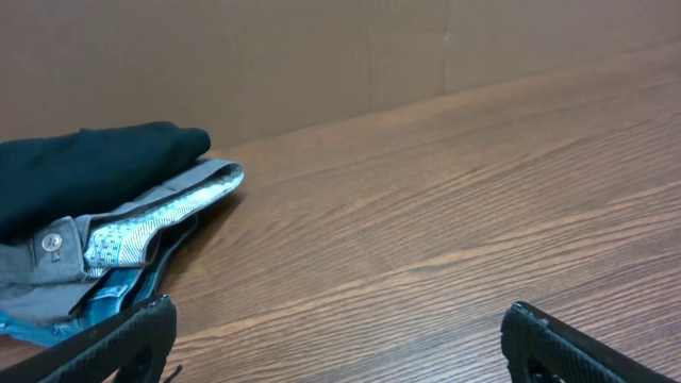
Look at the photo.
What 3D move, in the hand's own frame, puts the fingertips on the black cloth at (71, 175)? 23.8 centimeters left / 4.7 centimeters down / 20.6 centimeters forward
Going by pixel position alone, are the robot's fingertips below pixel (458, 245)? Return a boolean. True
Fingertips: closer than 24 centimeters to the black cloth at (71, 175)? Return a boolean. False
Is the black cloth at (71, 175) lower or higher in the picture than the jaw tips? Higher
